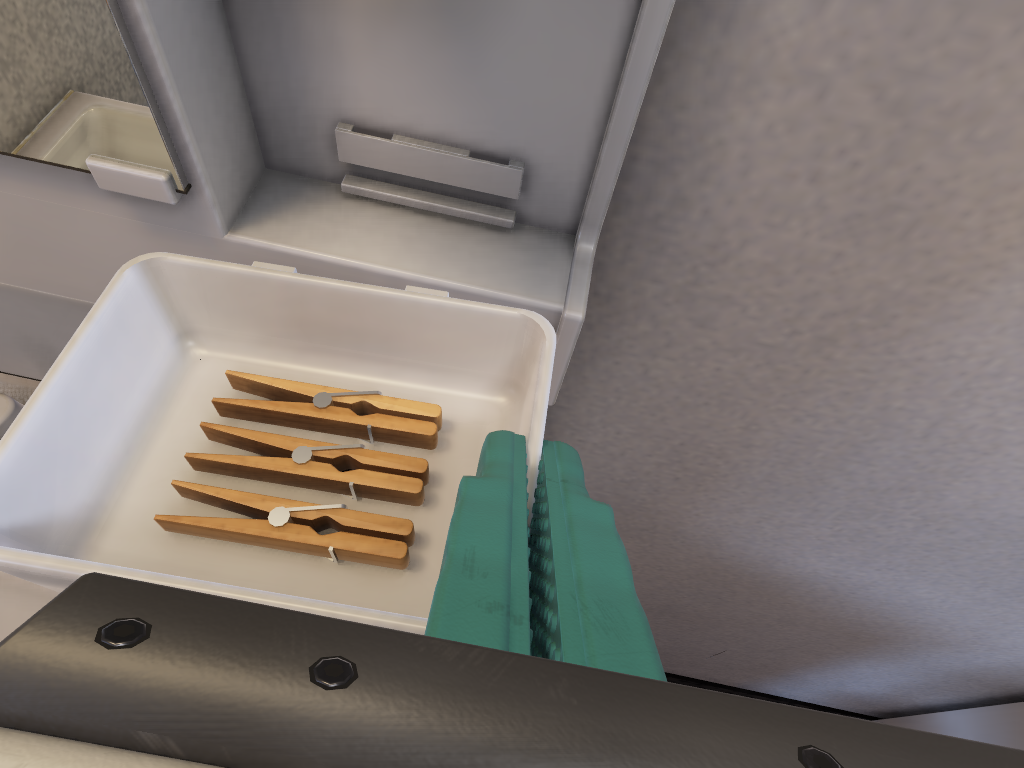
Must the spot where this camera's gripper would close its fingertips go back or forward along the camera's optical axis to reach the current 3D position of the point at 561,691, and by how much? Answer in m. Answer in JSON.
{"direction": "back", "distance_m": 0.116}

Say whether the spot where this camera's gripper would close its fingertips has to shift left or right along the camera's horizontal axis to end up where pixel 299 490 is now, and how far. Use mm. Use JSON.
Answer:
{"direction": "left", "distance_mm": 70}

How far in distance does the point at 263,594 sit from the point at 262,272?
10.0cm

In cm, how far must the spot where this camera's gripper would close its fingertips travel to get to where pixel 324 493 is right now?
6.4

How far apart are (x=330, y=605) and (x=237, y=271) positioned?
0.361 ft

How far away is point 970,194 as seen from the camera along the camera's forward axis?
26.9 cm

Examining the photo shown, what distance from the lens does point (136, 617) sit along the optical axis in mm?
65

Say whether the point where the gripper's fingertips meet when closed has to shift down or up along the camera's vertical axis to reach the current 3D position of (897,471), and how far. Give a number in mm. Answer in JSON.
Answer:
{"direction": "down", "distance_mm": 37}

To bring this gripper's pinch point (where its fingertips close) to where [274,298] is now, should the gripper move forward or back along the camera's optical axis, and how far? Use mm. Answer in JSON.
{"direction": "forward", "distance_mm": 21}

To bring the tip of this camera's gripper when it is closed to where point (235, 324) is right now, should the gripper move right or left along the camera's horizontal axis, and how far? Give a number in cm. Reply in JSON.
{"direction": "left", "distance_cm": 9.8}

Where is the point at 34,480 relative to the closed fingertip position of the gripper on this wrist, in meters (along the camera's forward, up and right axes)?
(-0.015, 0.001, -0.130)

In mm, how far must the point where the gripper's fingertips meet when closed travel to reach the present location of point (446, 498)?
31

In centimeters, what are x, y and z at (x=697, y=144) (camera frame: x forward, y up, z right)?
(27.2, 10.2, 7.9)

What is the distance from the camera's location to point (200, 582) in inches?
5.71

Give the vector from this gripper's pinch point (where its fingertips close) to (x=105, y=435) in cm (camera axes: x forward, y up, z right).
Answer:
(0.9, 1.1, -12.7)

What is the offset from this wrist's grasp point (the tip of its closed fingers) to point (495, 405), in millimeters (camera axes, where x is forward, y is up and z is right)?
(38, 19, -9)

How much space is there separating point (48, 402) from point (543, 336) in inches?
5.37

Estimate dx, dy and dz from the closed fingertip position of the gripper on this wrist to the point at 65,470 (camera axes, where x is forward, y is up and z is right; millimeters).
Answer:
(-5, 2, -129)

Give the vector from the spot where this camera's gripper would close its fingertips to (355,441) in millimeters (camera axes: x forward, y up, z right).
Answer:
(26, 7, -55)

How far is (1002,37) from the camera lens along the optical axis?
0.716 feet
